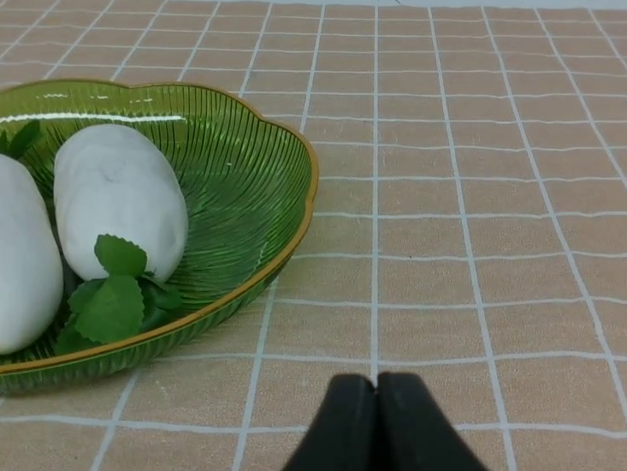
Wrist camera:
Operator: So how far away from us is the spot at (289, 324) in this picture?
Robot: I'd say 35.5 cm.
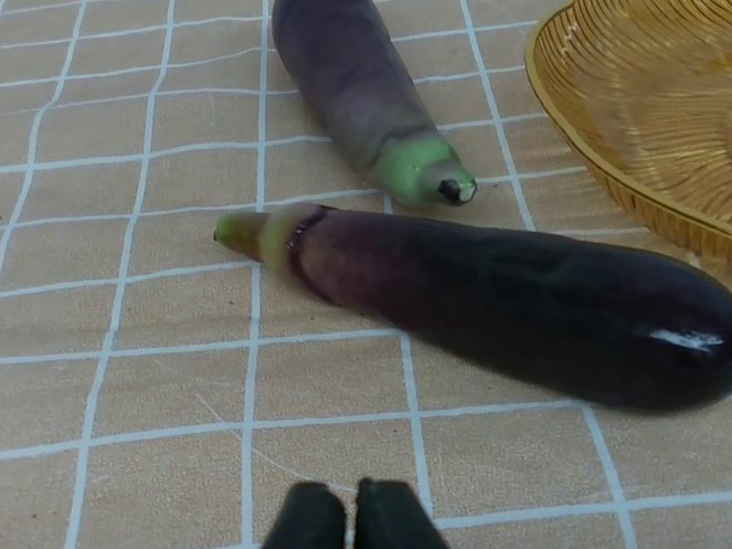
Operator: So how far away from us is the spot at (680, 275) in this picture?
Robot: I'd say 26.6 cm.
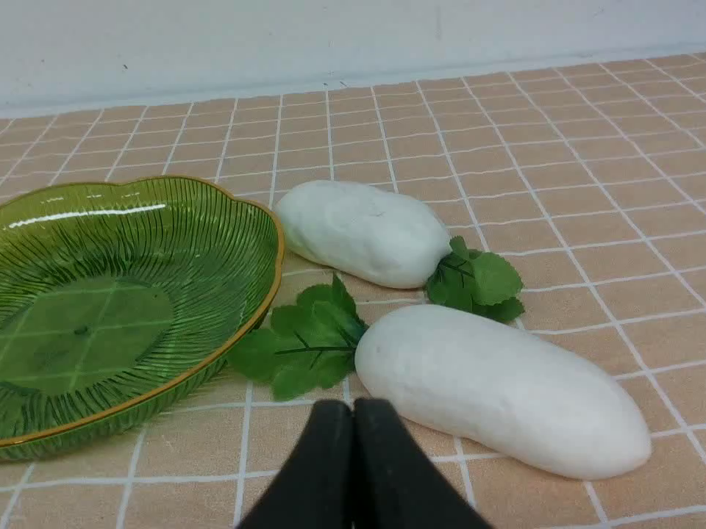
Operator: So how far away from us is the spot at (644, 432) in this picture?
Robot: I'd say 27.7 cm.
